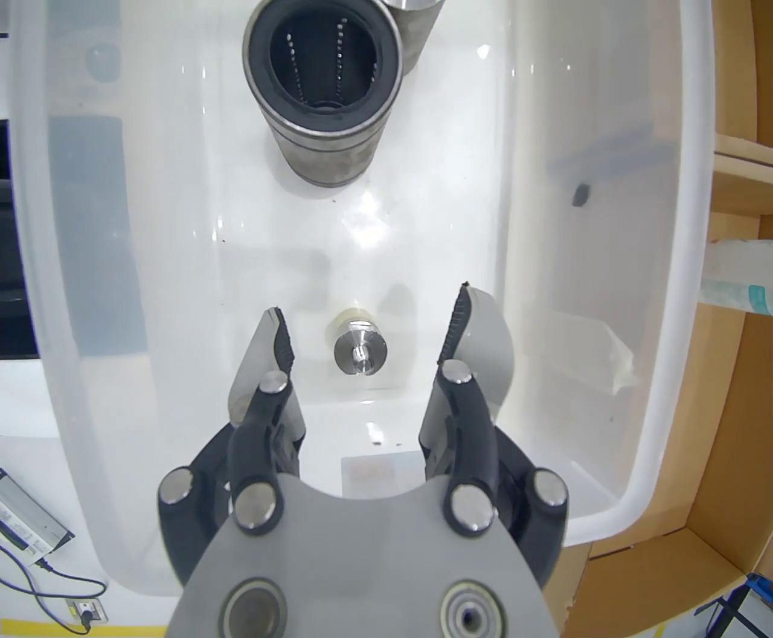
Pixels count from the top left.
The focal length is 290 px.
The width of the small metal stud at (360, 351) is 25 millimetres.
The z-distance from the camera to the small metal stud at (360, 351) is 131 millimetres.
The metal cylinder at (418, 23) lies at roughly 114 millimetres from the camera.
The depth of the bearing at (322, 91) is 133 millimetres.
